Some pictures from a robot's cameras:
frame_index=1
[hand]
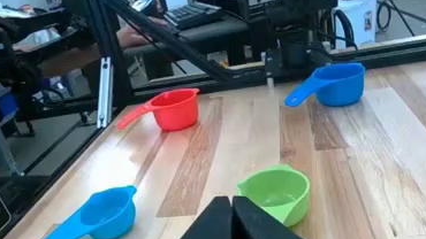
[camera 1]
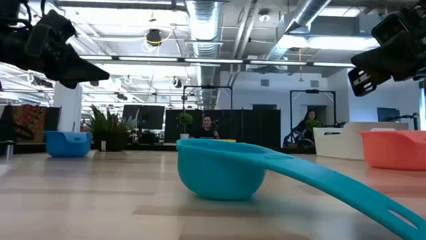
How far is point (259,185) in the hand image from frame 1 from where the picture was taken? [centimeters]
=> Maybe 38 cm.
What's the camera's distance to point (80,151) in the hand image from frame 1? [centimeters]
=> The camera is 61 cm from point (80,151) in the hand image from frame 1.
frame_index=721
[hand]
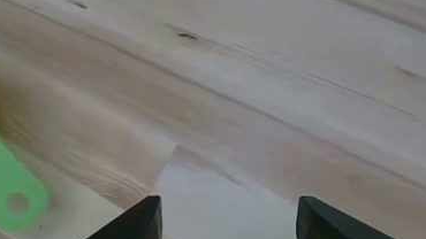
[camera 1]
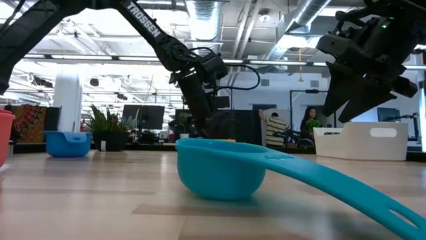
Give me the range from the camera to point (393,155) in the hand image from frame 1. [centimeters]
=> Its depth is about 43 cm.
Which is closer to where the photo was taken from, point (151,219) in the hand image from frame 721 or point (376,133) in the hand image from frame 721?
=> point (151,219) in the hand image from frame 721
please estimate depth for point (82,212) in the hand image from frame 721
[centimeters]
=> Depth: 19 cm.
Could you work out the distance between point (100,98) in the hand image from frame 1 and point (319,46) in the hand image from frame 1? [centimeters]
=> roughly 43 cm
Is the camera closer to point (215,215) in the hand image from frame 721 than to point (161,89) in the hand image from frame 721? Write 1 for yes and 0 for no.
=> 1
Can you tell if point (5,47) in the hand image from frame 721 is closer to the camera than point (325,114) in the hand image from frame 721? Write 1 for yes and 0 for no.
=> 0
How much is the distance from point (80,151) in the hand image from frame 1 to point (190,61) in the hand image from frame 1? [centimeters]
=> Around 29 cm, point to point.
